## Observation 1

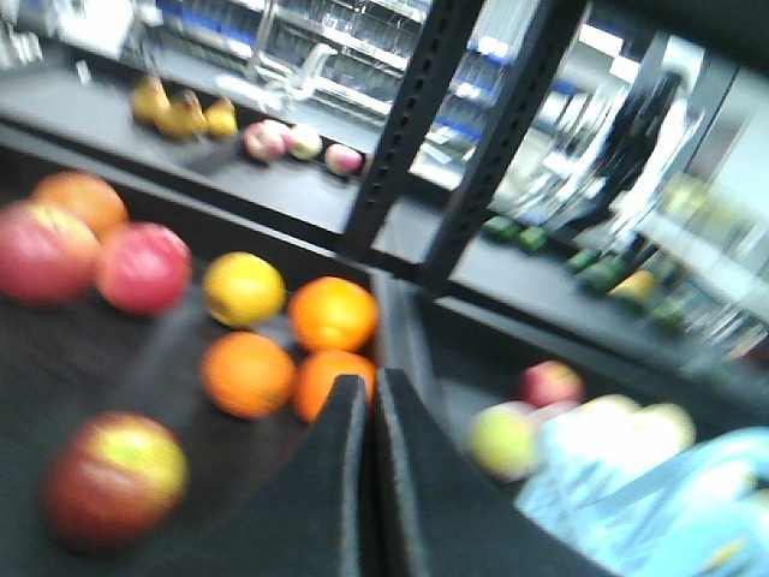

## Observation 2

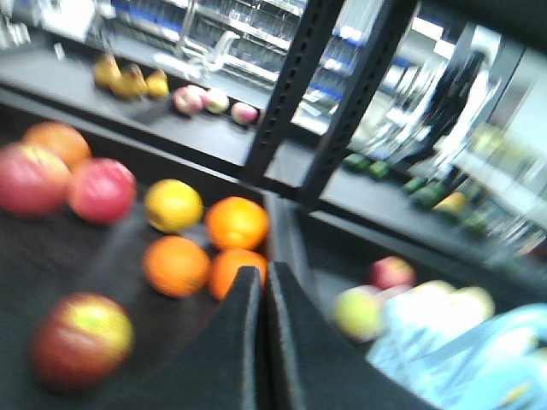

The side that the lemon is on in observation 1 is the left.
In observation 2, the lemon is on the left.
